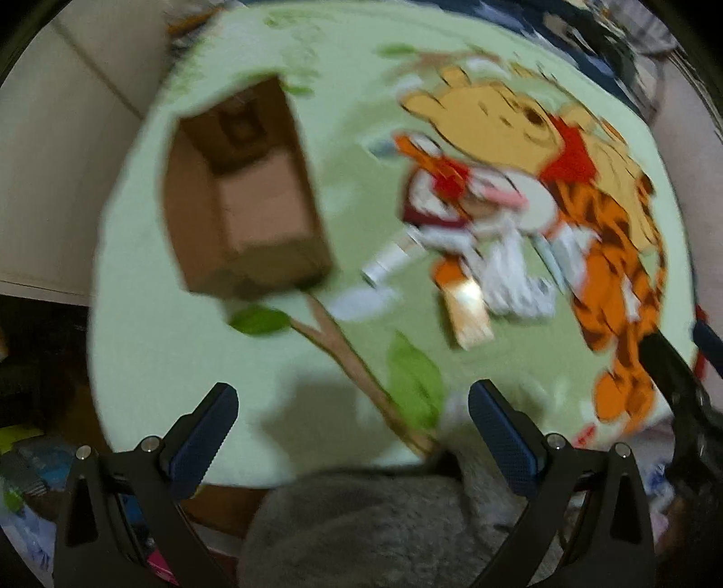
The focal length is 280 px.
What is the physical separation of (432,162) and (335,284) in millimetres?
223

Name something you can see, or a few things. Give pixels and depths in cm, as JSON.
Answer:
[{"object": "cardboard box", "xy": [244, 199], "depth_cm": 34.3}]

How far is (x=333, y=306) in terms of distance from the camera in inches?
13.20

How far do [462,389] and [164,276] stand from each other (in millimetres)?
441

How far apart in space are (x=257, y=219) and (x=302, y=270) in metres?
0.117

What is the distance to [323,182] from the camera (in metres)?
0.345

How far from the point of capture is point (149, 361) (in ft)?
1.048

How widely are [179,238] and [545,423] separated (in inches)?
20.88

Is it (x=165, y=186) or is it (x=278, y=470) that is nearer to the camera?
(x=165, y=186)

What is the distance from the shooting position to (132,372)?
0.316 m

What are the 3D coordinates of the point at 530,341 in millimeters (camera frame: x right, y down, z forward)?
(240, 51, 339)

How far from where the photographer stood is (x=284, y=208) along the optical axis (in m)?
0.344

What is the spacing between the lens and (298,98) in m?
0.352

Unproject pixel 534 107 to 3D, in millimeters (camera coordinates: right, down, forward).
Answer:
(353, -401, 373)

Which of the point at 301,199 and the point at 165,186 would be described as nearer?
the point at 165,186

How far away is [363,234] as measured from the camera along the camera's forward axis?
33.9 centimetres

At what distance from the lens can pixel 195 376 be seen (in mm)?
322
